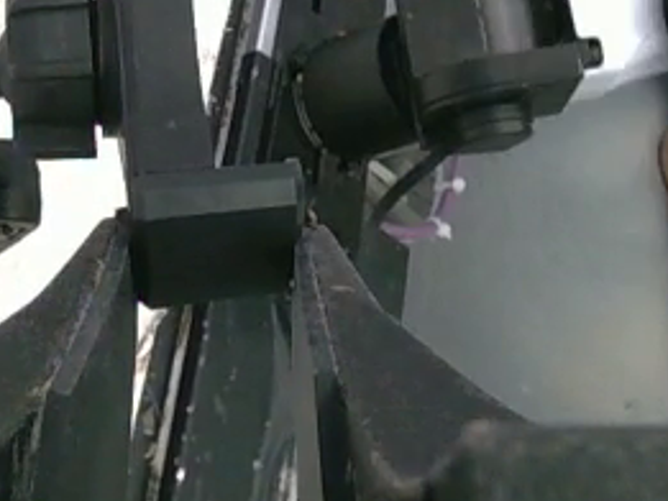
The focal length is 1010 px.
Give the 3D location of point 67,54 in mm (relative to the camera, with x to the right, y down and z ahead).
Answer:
(-45, -33, 164)

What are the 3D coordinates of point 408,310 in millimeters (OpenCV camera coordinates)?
(39, 31, 546)

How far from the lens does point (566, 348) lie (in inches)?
26.22

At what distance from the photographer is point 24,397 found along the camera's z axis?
0.084 metres

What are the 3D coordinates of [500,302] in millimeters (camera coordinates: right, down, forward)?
(99, 30, 616)

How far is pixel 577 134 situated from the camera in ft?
2.416

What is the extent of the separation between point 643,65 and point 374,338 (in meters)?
0.341

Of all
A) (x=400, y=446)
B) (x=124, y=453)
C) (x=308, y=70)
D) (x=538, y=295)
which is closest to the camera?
(x=400, y=446)

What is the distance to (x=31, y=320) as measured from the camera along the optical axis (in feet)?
0.341

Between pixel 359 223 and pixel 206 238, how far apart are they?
0.383 meters

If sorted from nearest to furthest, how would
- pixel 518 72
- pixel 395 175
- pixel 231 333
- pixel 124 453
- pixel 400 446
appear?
pixel 400 446 < pixel 124 453 < pixel 518 72 < pixel 231 333 < pixel 395 175

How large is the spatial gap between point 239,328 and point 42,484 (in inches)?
14.86

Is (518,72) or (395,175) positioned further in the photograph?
(395,175)

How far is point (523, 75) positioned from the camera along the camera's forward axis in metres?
0.395

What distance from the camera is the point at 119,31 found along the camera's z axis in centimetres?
15.7

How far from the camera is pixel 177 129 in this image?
0.150m

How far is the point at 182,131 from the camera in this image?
5.91 inches

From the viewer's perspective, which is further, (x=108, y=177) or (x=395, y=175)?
(x=395, y=175)

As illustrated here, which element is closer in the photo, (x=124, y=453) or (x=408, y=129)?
(x=124, y=453)

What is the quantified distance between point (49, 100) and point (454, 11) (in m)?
0.266

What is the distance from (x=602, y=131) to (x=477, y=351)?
263 mm

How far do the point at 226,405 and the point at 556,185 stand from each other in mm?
343

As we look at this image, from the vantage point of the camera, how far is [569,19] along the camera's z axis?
0.400 m
